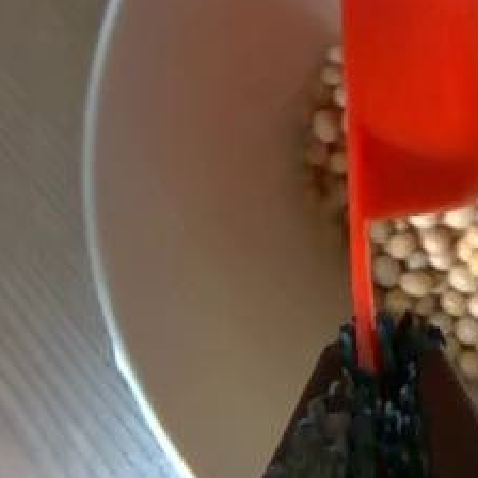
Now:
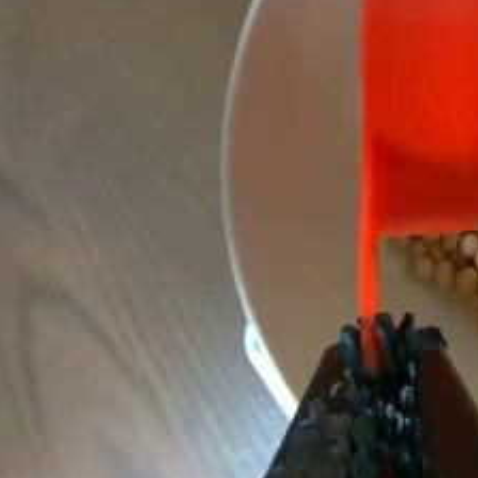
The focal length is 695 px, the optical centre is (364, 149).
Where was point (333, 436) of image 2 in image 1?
on the gripper
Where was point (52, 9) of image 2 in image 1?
out of view
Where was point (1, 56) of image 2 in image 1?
out of view
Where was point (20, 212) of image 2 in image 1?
out of view
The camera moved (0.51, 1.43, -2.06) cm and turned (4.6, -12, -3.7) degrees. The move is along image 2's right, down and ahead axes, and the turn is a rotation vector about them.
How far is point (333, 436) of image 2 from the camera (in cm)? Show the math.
Match in image 1: it moves with the camera, so can't triangulate
Depth by eye ≈ 7.2 cm
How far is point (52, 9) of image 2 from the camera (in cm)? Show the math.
Match in image 1: out of view, so can't triangulate
Depth by eye ≈ 38.7 cm
